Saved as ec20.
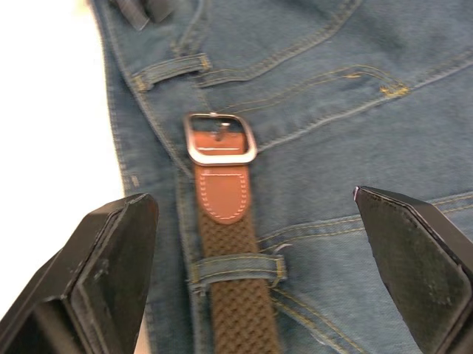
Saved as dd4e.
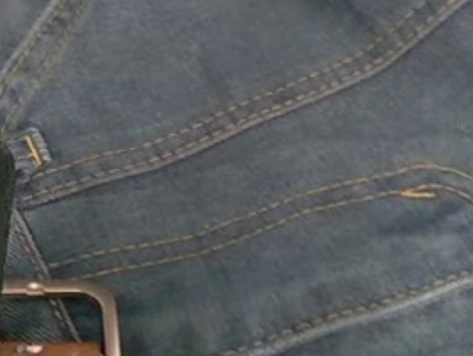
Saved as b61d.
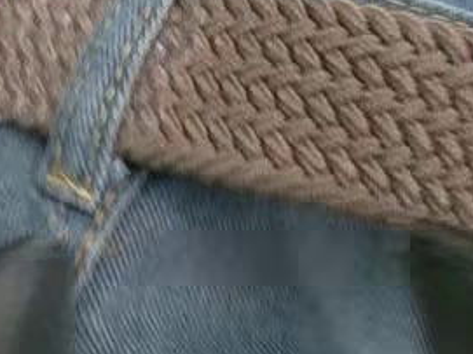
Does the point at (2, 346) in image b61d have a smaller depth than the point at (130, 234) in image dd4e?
yes
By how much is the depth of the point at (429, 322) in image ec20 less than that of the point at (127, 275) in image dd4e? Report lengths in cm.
11.9cm
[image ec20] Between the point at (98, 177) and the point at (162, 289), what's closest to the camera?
the point at (162, 289)
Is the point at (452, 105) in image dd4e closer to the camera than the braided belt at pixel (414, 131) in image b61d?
no
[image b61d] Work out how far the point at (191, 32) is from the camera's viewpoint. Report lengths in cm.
11.2cm
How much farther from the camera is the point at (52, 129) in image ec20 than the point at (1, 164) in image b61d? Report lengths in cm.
9.0cm
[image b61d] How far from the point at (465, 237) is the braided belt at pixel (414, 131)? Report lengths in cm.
1.7cm
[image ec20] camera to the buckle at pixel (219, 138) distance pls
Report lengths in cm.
17.2cm
